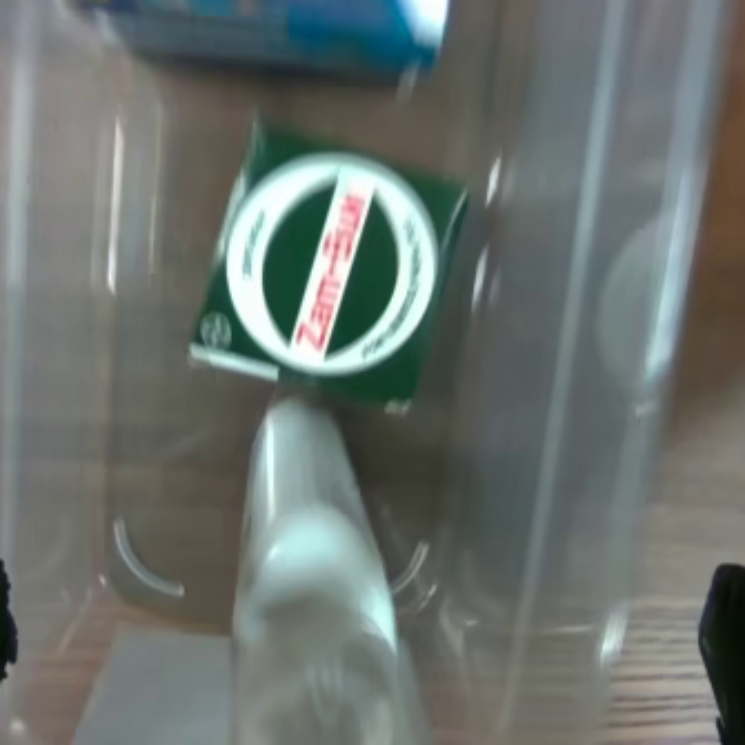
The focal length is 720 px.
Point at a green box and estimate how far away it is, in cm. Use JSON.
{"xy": [319, 314], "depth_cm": 19.5}
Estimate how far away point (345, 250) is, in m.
0.19
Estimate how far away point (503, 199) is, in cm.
22.8
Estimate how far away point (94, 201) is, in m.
0.22
